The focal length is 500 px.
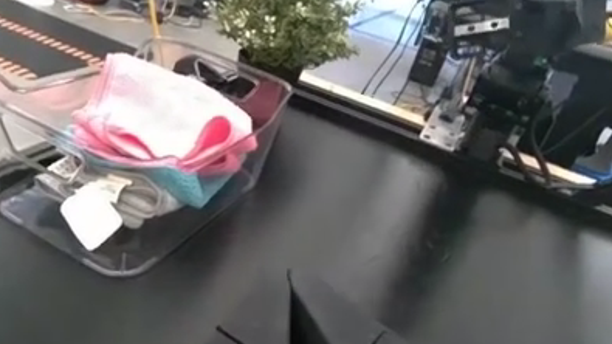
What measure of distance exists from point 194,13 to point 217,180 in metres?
4.72

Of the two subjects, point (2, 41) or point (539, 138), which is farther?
point (2, 41)

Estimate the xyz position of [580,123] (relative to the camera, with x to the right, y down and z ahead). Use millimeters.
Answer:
(573, -100, 1144)

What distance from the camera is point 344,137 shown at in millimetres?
723

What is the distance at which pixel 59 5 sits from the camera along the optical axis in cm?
423.9

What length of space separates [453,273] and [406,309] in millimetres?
88

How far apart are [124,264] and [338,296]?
1.048ft

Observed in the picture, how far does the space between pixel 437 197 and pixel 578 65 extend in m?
0.71

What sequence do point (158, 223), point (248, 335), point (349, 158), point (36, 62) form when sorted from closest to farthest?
point (248, 335) → point (158, 223) → point (349, 158) → point (36, 62)

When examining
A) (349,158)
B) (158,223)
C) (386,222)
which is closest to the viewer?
(158,223)

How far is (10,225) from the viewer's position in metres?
0.37

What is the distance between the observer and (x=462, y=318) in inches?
17.00

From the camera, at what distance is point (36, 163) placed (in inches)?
15.17

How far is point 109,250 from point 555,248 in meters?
0.48

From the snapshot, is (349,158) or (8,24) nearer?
(349,158)

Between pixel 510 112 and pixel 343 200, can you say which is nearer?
pixel 343 200

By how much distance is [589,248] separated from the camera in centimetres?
61.8

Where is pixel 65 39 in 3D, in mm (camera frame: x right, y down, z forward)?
(-1764, -976, 3546)

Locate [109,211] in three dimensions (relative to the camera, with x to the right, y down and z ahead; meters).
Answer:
(-0.154, 0.031, 0.376)

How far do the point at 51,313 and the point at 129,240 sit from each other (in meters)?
0.09

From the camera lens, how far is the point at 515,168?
739 millimetres

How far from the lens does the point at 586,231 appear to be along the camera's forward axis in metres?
0.66

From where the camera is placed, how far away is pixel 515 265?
0.54m
